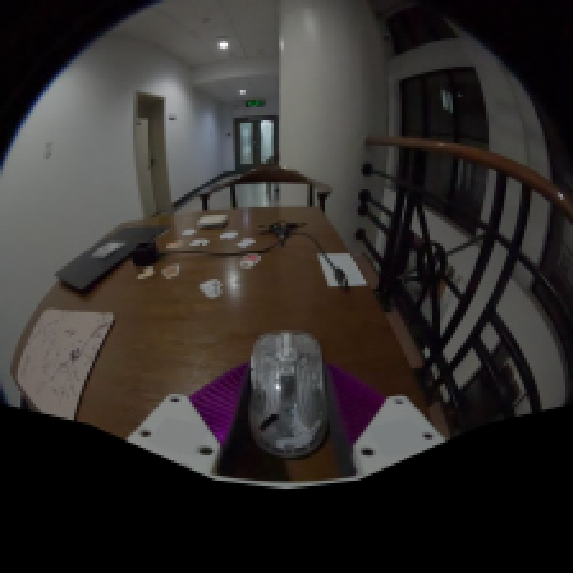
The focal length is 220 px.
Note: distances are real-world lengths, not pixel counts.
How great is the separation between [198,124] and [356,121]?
439.6 cm

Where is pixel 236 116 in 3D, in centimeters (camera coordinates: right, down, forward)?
(-149.9, -504.5, 510.4)

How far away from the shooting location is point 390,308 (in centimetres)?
118.0

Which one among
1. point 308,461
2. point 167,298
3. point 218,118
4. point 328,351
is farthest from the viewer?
point 218,118

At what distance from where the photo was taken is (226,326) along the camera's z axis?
10.02 inches

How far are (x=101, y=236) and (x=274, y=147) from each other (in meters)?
5.75

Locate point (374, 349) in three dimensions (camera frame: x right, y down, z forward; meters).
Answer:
(0.096, 0.069, 0.226)

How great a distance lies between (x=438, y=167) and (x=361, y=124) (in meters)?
4.00

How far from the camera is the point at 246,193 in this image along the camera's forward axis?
421.3 centimetres

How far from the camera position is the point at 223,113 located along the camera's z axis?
4.99 m

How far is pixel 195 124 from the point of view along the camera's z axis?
359.0cm

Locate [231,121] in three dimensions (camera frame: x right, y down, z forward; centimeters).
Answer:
(-165.6, -490.7, 518.7)

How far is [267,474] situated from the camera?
0.12 metres

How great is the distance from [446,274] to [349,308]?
64.0cm

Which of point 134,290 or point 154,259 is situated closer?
point 134,290

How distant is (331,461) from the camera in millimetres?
129

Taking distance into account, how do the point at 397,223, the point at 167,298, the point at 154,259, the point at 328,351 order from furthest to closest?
the point at 397,223 → the point at 154,259 → the point at 167,298 → the point at 328,351

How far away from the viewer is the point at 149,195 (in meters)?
2.94

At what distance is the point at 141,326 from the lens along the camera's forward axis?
0.803 feet

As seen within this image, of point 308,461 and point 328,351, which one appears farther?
point 328,351

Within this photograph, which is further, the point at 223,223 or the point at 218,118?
the point at 218,118

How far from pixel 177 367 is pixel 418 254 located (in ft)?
3.04

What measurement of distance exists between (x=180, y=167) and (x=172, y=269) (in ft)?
13.77
